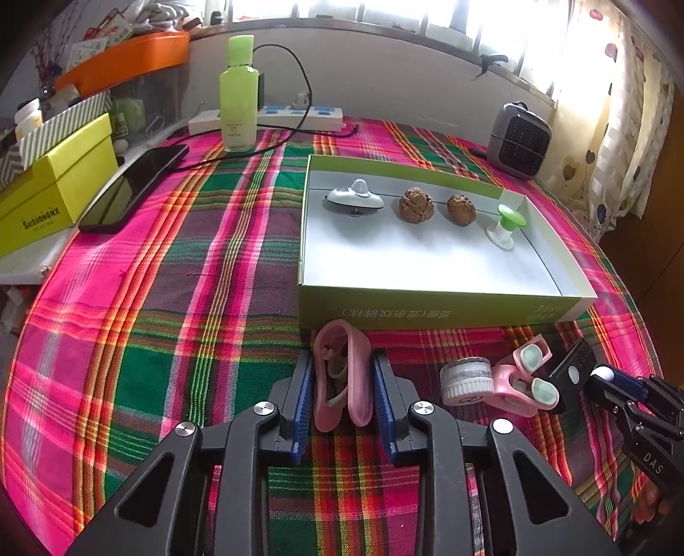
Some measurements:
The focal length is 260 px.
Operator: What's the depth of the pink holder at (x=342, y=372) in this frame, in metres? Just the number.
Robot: 0.108
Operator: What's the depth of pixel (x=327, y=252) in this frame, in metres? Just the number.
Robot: 0.177
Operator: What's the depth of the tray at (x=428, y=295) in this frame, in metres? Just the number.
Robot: 0.120
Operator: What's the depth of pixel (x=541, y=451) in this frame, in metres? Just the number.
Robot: 0.101
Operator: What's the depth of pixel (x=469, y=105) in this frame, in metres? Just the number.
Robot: 0.468
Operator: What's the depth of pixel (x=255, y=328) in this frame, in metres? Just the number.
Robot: 0.137
